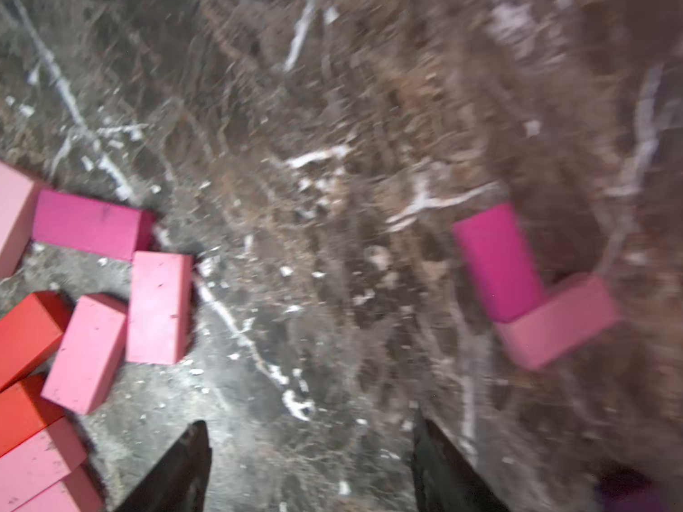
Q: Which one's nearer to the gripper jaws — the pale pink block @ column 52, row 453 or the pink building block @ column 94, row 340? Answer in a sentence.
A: That's the pink building block.
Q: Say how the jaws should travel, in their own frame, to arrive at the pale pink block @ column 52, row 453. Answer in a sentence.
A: It's 15.1 cm left, 8.5 cm down and 4.8 cm forward in the gripper's frame.
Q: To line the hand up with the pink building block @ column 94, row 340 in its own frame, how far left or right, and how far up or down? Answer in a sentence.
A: It's 12.6 cm left and 3.0 cm down.
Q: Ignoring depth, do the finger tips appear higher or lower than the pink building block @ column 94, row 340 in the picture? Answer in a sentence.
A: The finger tips are lower in the picture.
